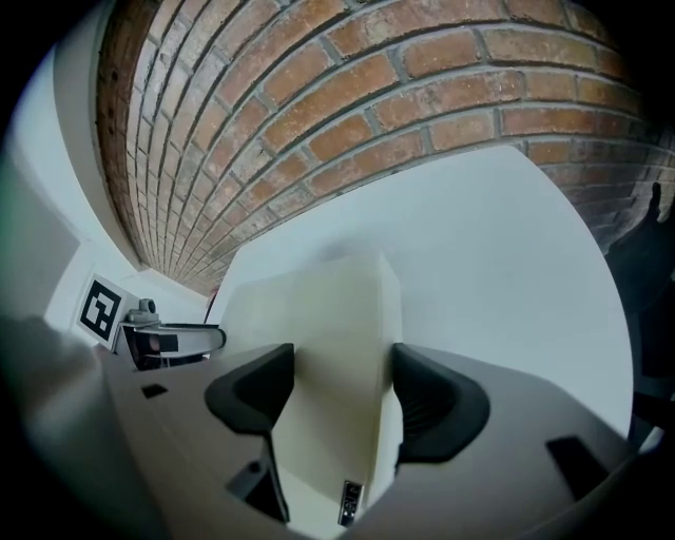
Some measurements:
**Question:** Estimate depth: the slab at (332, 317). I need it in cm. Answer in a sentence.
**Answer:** The depth of the slab at (332, 317) is 9.6 centimeters.

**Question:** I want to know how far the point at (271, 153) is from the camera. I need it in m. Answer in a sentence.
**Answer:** From where the picture was taken, the point at (271, 153) is about 0.245 meters away.

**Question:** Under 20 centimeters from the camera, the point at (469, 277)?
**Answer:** yes

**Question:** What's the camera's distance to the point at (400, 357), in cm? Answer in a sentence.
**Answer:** The point at (400, 357) is at a depth of 7.6 centimeters.

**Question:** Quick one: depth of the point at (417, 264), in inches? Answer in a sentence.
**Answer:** The distance between the lens and the point at (417, 264) is 6.7 inches.

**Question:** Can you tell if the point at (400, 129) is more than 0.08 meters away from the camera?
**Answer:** yes

